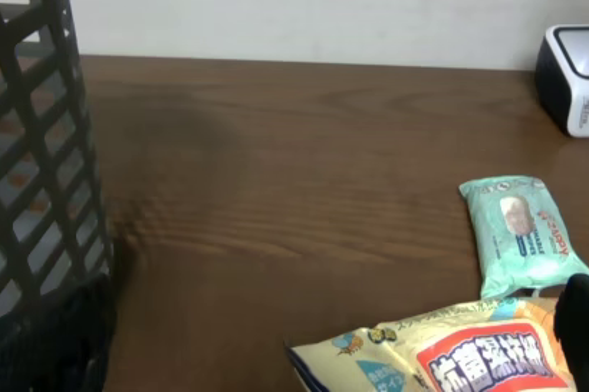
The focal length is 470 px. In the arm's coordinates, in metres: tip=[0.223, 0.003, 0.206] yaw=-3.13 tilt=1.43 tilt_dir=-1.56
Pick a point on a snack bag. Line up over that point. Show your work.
Snack bag: pixel (473, 356)
Where the gripper would land: below the picture
Offset right in the picture ≈ 0.087 m
Offset up in the picture ≈ 0.090 m
Picture right, in the arm's axes = (cos(yaw), sin(yaw)) = (cos(-3.13), sin(-3.13)) = (-1.000, -0.012)
Picture up, in the arm's axes = (-sin(yaw), cos(yaw)) = (0.012, -1.000)
Move = offset right * picture right + offset up * picture up = 0.087 * (-1.000, -0.012) + 0.090 * (0.012, -1.000) = (-0.086, -0.091) m
New position = tip + move = (0.223, 0.003) + (-0.086, -0.091) = (0.137, -0.088) m
Length of the move = sqrt((-0.086)^2 + (-0.091)^2) = 0.125 m
Lined up before moving (within 0.02 m)? 0.125 >= 0.02, so no
